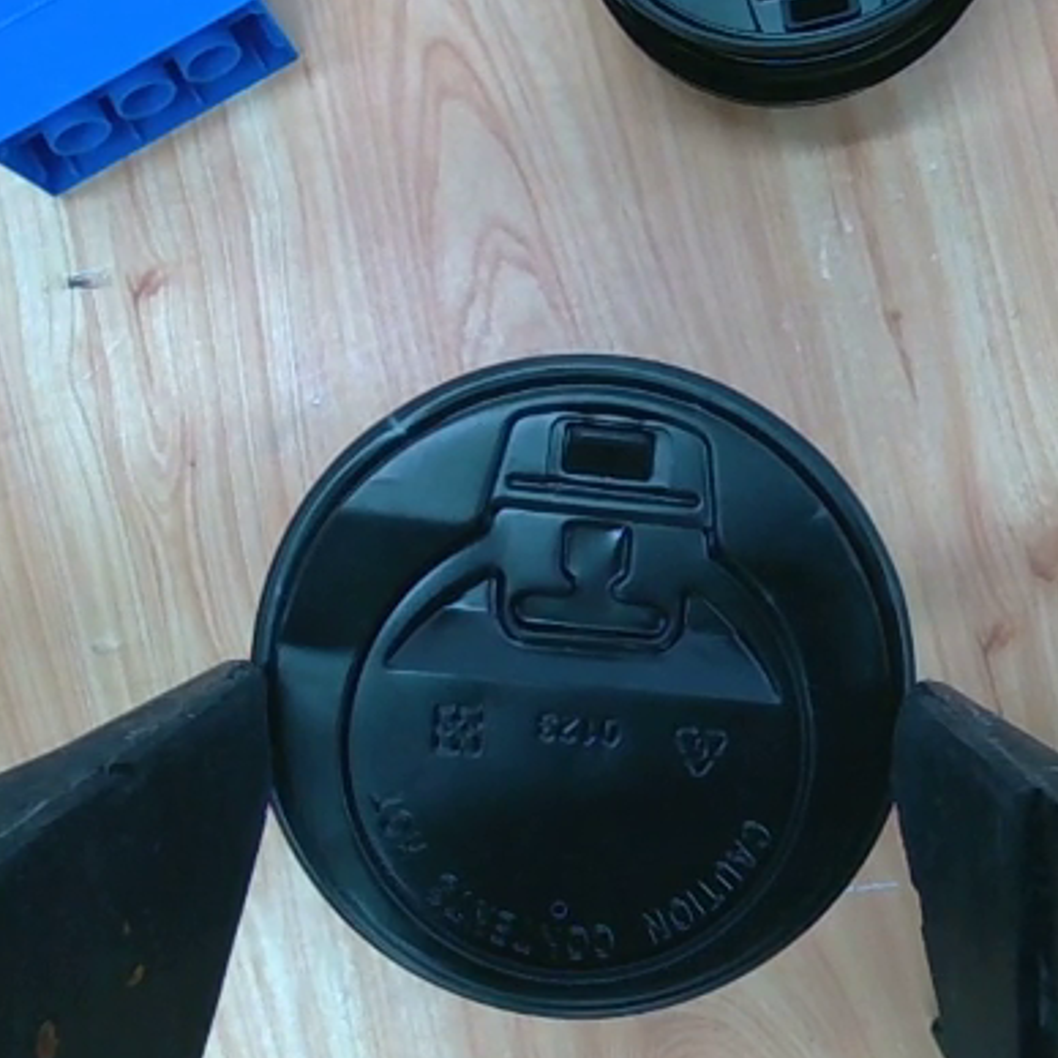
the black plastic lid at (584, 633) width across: 3.0 inches.
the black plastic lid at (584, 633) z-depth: 5.5 inches.
